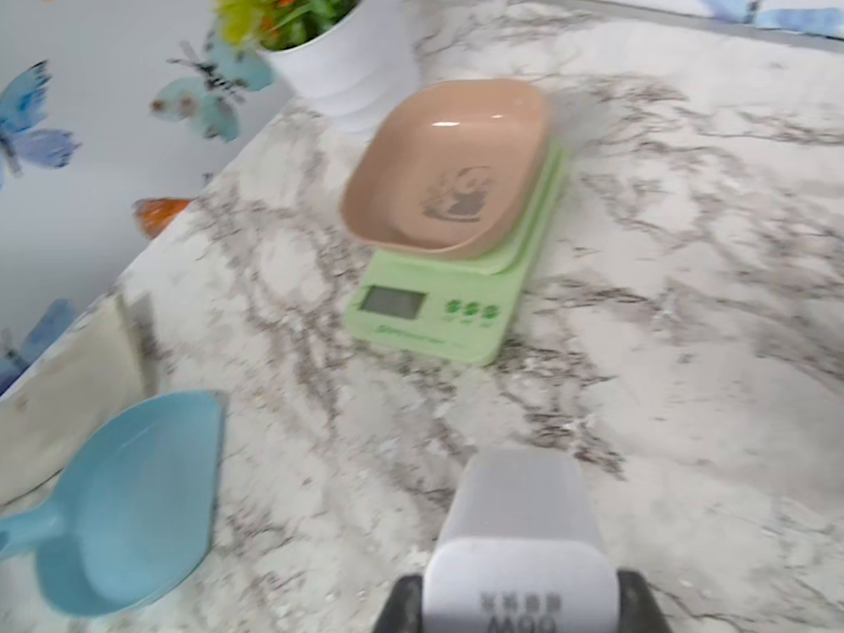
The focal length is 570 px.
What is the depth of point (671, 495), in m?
0.30
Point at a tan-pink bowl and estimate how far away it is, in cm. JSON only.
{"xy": [440, 183], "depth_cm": 43.0}
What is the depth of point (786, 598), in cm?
25.9
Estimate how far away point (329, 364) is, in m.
0.43
